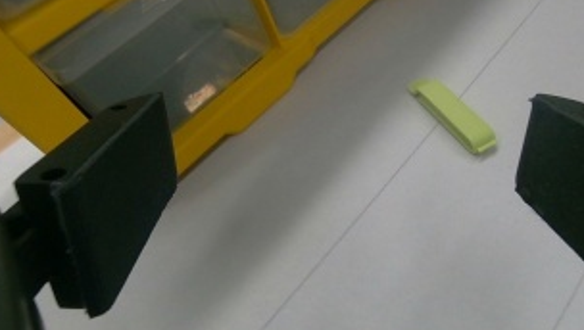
1. Please report the distance between the lens and pixel 410,204. Roughly is fine. Spell it out.
Twenty centimetres.
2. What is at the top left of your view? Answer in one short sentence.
It is a yellow frame with clear, see-through panels, like part of a storage case or cabinet.
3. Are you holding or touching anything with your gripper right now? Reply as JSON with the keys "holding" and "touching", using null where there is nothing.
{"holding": null, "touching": null}
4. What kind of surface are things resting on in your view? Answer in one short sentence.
They are resting on a flat, whitish-grey surface with a thin dark line running across it.
5. How far does the clip located at 456,114 lie from the point of view of this shot? Roughly is fine. Spell it out.
Twenty-one centimetres.
